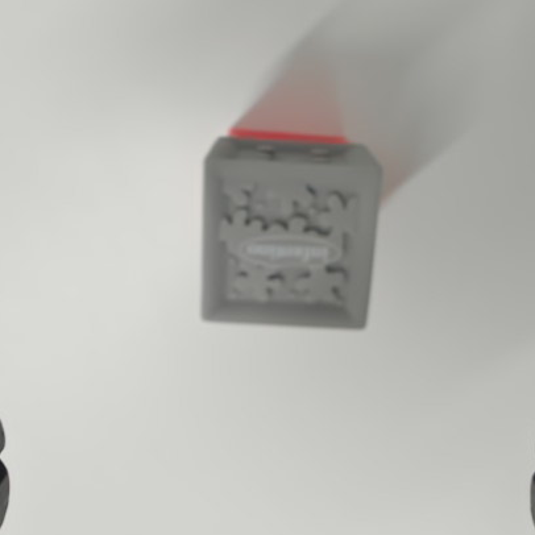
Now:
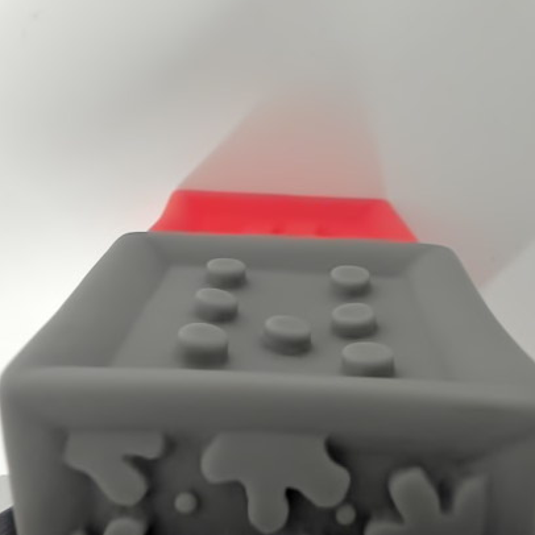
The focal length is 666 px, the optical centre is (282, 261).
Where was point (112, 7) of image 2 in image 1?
[200, 31]
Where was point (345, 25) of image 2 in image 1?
[321, 42]
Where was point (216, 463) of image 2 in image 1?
[271, 192]
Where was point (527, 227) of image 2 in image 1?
[420, 152]
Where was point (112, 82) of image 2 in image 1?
[198, 70]
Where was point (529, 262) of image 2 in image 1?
[422, 172]
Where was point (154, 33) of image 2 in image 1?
[221, 45]
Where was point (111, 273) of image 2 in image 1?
[222, 145]
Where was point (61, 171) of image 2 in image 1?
[168, 119]
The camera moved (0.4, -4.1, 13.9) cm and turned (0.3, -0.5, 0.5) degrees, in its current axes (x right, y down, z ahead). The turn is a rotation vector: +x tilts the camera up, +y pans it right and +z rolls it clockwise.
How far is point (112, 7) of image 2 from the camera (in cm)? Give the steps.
In image 1: (200, 31)
Lens distortion: small
Corrected for the turn = (200, 31) rotated by (-0.3, 0.5, -0.5) degrees = (204, 36)
Disparity in x = 204 − 112 = 92 px
Pixels from centre = 204 − 282 = -78 px
Depth = (focal length × move right − pixels from centre × move ahead) / disparity = (666 × 0.4 − (-78) × 13.9) / 92 = (266.4 − (-1084.2)) / 92 = 1350.6 / 92 = 14.7 cm
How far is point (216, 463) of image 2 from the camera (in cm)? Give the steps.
In image 1: (271, 192)
Lens distortion: small
Corrected for the turn = (271, 192) rotated by (-0.3, 0.5, -0.5) degrees = (276, 196)
Disparity in y = 196 − 463 = -267 px
Pixels from centre = 196 − 261 = -65 px
Depth = (focal length × move down − pixels from centre × move ahead) / disparity = (666 × (-4.1) − (-65) × 13.9) / (-267) = (-2730.6 − (-903.5)) / (-267) = -1827.1 / (-267) = 6.8 cm
